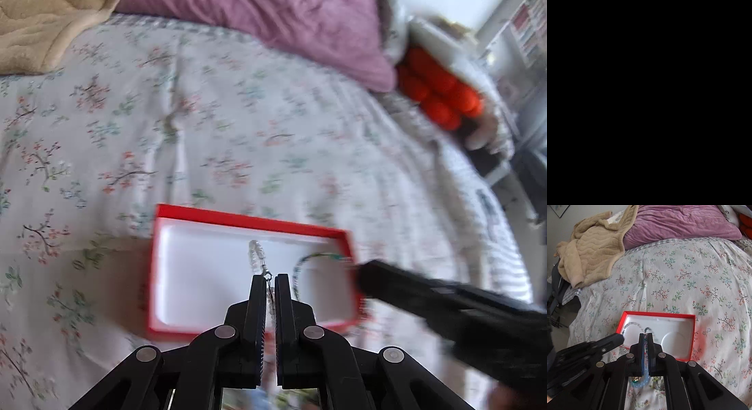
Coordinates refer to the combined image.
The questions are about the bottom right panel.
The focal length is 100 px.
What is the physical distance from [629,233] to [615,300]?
46.8cm

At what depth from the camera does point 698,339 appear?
202 millimetres

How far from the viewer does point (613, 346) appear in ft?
0.432

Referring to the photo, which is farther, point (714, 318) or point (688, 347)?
point (714, 318)

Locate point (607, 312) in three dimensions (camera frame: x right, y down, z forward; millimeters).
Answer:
(-164, 17, 357)

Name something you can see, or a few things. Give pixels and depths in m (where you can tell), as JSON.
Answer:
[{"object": "beige blanket", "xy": [590, 249], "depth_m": 0.572}, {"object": "dark beaded bracelet", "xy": [649, 329]}, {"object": "floral bedspread", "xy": [696, 276], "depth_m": 0.290}, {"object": "light blue bead bracelet", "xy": [640, 385]}, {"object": "purple pillow", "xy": [677, 222]}]

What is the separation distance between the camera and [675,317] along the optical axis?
0.688 ft

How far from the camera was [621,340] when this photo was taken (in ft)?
0.471

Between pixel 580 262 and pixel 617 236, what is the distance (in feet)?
1.266

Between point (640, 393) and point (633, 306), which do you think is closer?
point (640, 393)

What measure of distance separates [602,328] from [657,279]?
0.888 ft

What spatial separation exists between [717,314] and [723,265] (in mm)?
203

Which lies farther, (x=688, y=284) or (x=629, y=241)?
(x=629, y=241)

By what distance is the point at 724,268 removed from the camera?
25.1 cm

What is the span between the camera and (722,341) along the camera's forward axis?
17.0cm

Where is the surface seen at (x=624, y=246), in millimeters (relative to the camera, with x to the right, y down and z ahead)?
(-170, -422, 558)

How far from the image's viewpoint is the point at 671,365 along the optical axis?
6.3 cm

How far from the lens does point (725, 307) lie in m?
0.208
